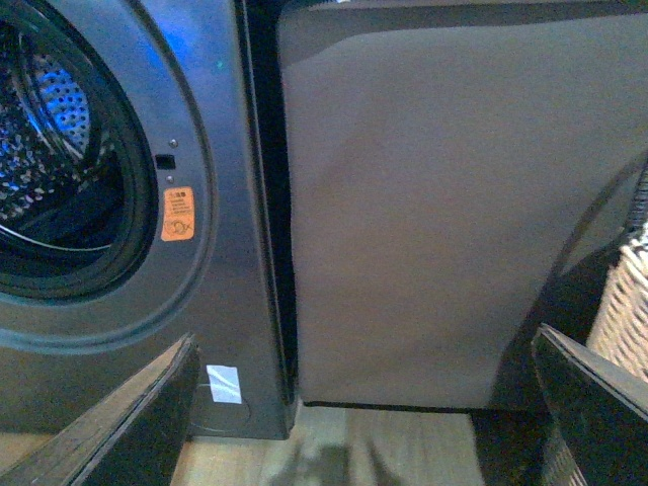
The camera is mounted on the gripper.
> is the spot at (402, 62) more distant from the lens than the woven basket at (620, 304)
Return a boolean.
false
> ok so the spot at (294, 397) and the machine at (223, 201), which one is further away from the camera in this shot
spot at (294, 397)
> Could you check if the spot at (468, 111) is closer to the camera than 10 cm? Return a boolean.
false
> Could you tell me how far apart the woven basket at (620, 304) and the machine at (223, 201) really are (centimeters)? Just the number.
33.1
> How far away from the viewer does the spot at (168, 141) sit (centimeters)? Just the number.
32.4
